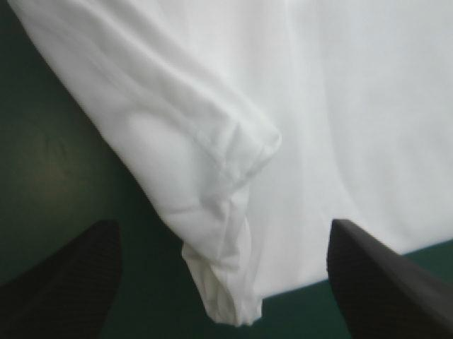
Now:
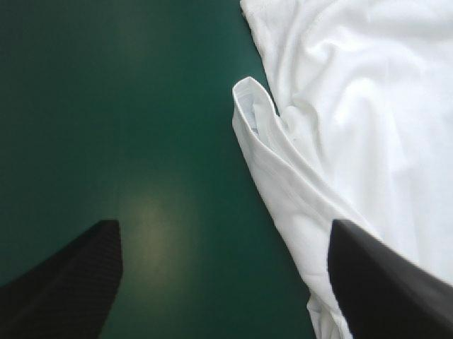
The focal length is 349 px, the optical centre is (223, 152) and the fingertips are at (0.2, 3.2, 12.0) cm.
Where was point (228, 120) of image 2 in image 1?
out of view
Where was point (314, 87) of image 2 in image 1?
out of view
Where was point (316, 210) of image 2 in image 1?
[164, 98]
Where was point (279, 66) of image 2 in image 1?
out of view
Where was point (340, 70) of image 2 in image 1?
out of view
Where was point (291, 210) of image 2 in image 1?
[121, 105]
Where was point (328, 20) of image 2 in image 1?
out of view
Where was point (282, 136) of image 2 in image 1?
out of view
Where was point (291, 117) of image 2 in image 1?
out of view
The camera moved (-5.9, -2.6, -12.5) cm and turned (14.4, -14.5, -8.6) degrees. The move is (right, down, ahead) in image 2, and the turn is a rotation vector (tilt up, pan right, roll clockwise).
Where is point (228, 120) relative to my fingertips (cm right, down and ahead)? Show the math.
Match in image 1: out of view, so can't triangulate
Depth ≈ 33.3 cm
Right of the camera = (x − centre x) × depth / focal length = (228 − 223) × 33.3 / 349 = 0.5 cm
Down from the camera = (y − centre y) × depth / focal length = (120 − 152) × 33.3 / 349 = -3.1 cm
Offset = (right, down, depth) − fingertips = (0.5, -3.1, 33.3) − (0.2, 3.2, 12.0) = (0.3, -6.3, 21.3) cm
Would closing now pinch that exact spot? no
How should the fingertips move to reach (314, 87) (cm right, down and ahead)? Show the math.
Match in image 1: out of view, so can't triangulate
Depth ≈ 29.6 cm
Right of the camera = (x − centre x) × depth / focal length = (314 − 223) × 29.6 / 349 = 7.7 cm
Down from the camera = (y − centre y) × depth / focal length = (87 − 152) × 29.6 / 349 = -5.5 cm
Offset = (right, down, depth) − fingertips = (7.7, -5.5, 29.6) − (0.2, 3.2, 12.0) = (7.5, -8.7, 17.6) cm
Would closing now pinch that exact spot? no
